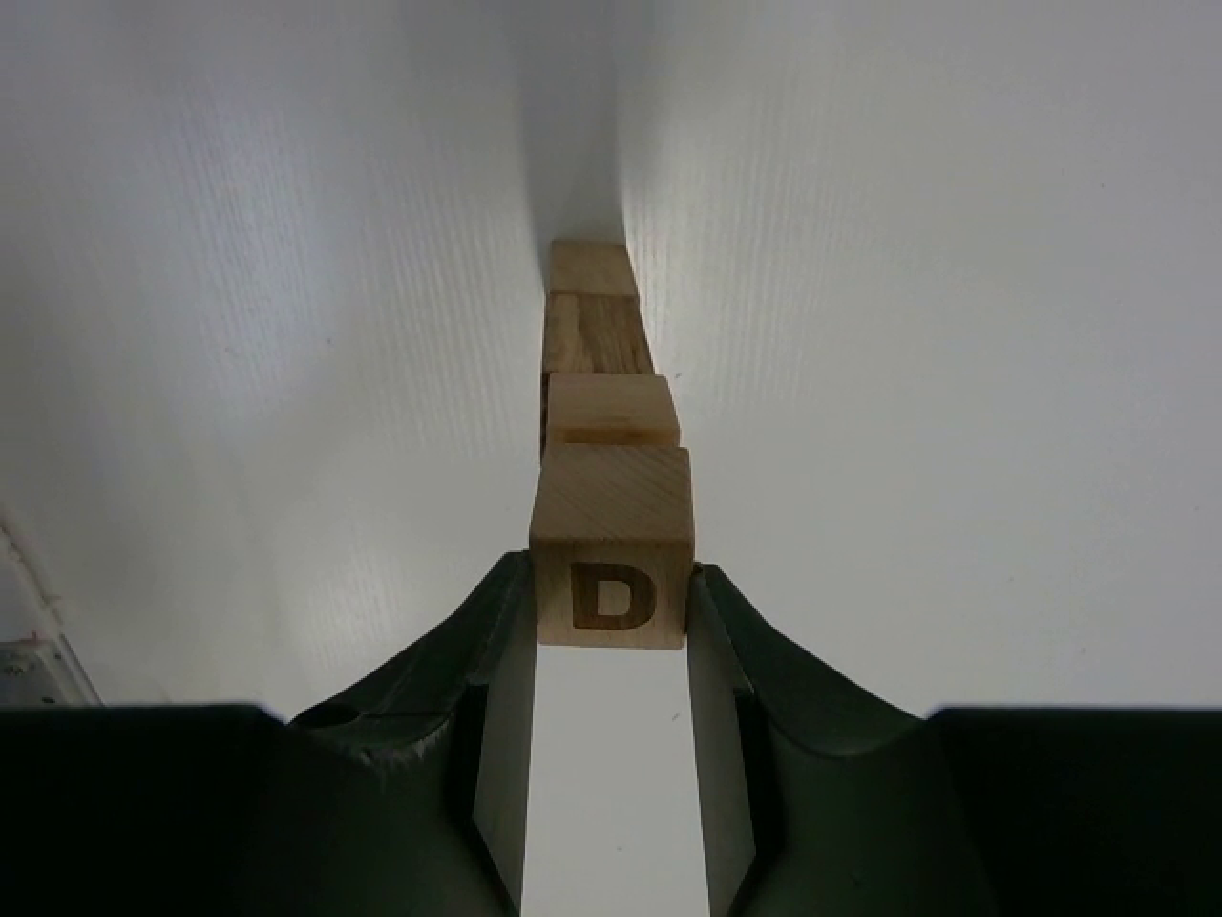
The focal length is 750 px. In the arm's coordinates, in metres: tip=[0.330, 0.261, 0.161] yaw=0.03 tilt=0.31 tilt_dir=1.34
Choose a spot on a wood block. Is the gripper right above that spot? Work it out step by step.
Wood block: pixel (613, 530)
Where the gripper would land: (611, 577)
Offset right in the image ≈ 0.001 m
Offset up in the image ≈ 0.017 m
Image right, in the arm's axes = (cos(yaw), sin(yaw)) = (cos(0.03), sin(0.03)) = (1.000, 0.030)
Image up, in the arm's axes = (-sin(yaw), cos(yaw)) = (-0.030, 1.000)
Move = offset right · image right + offset up · image up = 0.001 · (1.000, 0.030) + 0.017 · (-0.030, 1.000) = (0.000, 0.017) m
Goal = tip + move = (0.330, 0.261) + (0.000, 0.017) = (0.330, 0.278) m
Length of the move = √(0.000² + 0.017²) = 0.017 m
Lined up (within 0.02 m)? 0.017 < 0.02, so yes
